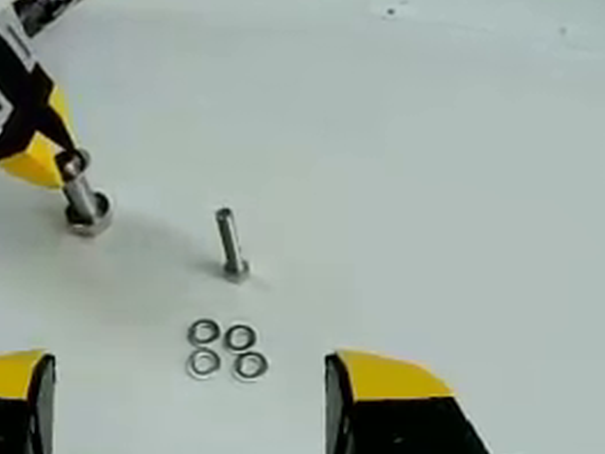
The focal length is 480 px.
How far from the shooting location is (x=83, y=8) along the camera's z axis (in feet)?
2.083

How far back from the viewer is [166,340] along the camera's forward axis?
28.4 centimetres

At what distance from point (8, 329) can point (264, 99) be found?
0.978 feet

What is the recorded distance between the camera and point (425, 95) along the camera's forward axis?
43.0cm

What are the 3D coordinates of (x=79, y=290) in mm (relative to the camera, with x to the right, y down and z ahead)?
(-151, 48, 308)

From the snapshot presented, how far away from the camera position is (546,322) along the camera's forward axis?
0.278 m

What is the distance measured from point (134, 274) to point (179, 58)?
0.945 ft

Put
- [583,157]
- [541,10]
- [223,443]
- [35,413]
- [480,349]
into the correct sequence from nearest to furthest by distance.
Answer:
1. [35,413]
2. [223,443]
3. [480,349]
4. [583,157]
5. [541,10]

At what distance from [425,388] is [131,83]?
0.468 m

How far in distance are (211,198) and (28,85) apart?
0.160 meters

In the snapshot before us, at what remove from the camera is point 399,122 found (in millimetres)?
406

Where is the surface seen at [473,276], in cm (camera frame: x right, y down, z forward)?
(11.4, 3.5, 30.5)

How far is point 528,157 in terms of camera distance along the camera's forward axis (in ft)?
1.214

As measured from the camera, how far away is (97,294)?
306 millimetres

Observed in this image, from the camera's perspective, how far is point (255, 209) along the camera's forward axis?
1.154ft

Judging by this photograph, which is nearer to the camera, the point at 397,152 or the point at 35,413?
the point at 35,413

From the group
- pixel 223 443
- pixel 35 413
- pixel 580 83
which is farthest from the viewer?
pixel 580 83

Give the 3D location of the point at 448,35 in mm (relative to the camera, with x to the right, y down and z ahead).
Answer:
(173, -202, 496)

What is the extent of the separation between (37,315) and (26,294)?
0.074 feet

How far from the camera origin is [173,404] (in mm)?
257

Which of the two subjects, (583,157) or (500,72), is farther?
(500,72)

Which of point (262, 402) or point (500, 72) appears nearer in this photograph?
point (262, 402)

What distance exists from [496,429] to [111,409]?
0.218m
